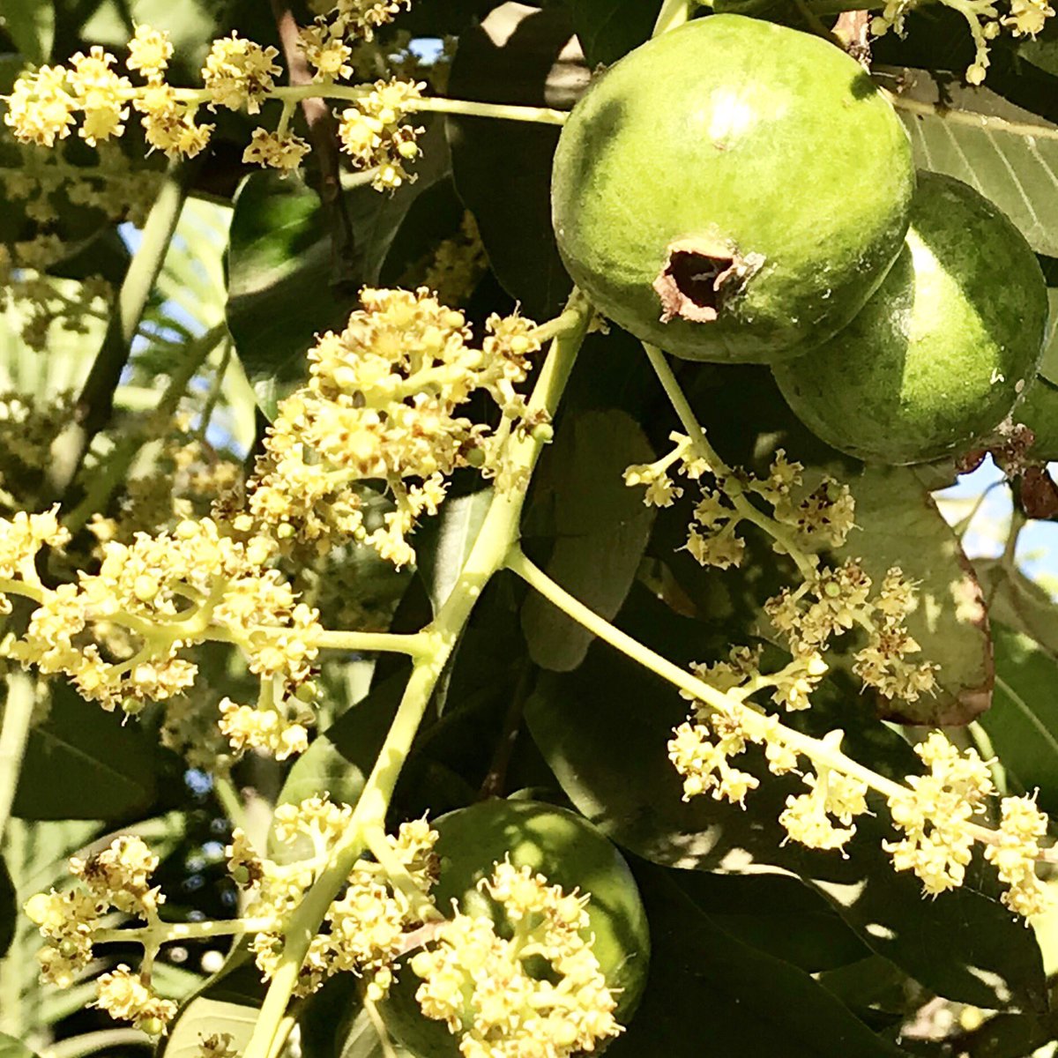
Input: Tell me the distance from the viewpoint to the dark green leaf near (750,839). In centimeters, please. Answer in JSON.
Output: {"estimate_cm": 39.3}
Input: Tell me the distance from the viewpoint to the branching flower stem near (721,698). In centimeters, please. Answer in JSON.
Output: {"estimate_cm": 34.1}
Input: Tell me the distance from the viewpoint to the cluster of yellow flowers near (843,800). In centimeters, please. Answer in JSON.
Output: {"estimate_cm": 33.5}
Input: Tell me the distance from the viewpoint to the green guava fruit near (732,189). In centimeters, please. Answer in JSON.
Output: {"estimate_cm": 30.4}
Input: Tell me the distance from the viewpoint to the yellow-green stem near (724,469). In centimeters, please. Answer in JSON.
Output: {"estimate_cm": 36.5}
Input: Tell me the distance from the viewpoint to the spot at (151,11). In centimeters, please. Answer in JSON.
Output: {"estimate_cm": 46.7}
